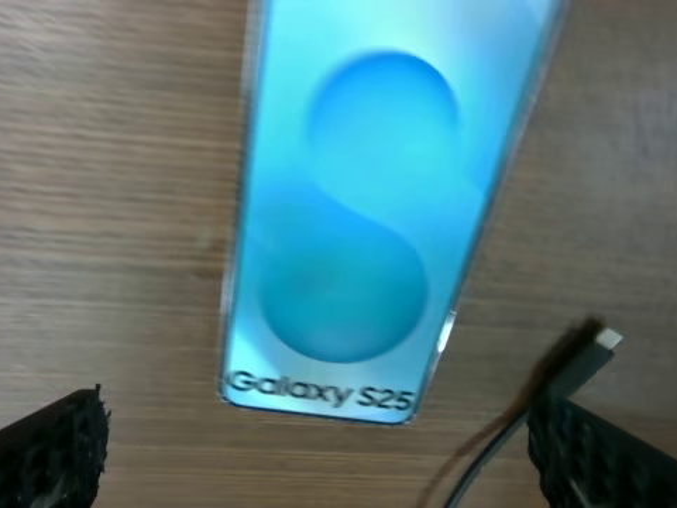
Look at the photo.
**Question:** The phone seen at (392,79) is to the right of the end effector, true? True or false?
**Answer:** true

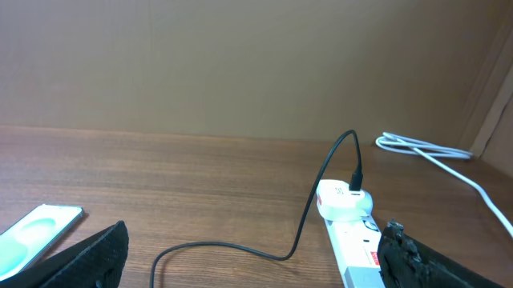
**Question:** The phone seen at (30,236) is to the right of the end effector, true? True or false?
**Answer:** false

